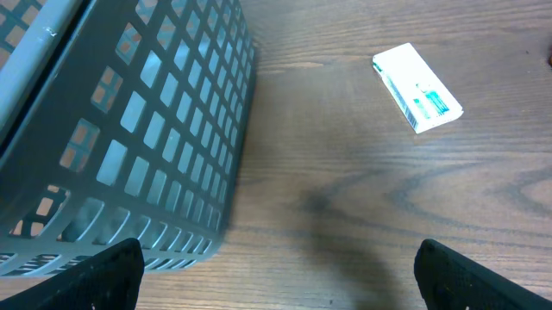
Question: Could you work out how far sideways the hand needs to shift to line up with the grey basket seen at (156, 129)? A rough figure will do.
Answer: left: 84mm

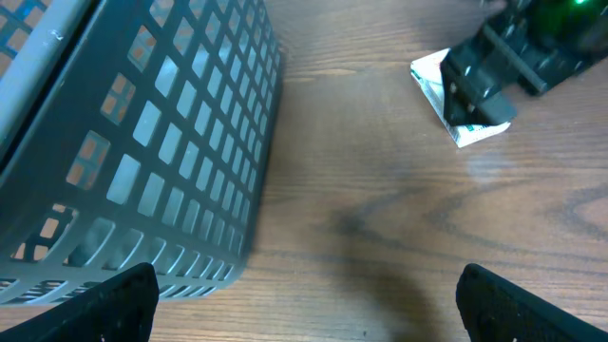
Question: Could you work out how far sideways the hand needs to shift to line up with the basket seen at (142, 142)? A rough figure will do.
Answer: left: 91mm

